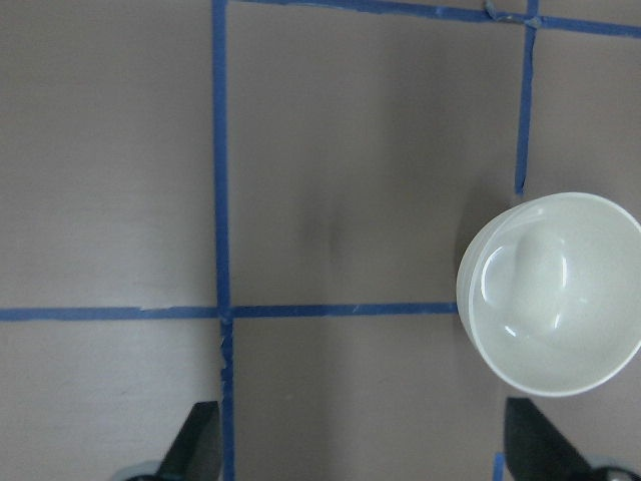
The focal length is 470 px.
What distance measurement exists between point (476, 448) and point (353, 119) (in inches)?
12.54

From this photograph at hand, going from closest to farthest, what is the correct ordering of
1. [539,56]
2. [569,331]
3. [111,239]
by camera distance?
[111,239], [539,56], [569,331]

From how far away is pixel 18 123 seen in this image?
327 millimetres

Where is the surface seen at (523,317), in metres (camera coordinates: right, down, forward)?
(0.172, 0.069, 0.415)

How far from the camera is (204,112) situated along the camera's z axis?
0.34m

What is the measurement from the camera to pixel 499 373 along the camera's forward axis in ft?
1.11

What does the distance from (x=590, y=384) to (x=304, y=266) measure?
0.772ft

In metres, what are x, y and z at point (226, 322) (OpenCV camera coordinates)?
(-0.082, 0.067, 0.376)

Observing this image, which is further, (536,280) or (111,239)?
(536,280)

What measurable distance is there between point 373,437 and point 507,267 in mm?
191

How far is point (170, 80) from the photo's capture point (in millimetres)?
337

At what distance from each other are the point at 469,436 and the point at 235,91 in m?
0.36

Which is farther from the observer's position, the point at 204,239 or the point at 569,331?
the point at 569,331

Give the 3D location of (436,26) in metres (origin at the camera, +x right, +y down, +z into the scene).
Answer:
(0.082, -0.163, 0.358)

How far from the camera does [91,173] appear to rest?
34.1 cm

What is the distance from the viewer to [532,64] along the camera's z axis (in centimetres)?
37.6

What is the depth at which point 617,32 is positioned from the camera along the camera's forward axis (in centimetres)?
38.1

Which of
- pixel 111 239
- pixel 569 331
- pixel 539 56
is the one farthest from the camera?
pixel 569 331

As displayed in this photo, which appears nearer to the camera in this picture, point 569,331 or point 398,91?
point 398,91

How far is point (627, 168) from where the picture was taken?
41.0 centimetres

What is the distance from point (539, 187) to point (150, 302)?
33.3 cm

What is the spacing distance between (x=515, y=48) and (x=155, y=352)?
1.223ft

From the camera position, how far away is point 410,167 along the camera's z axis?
0.38 m
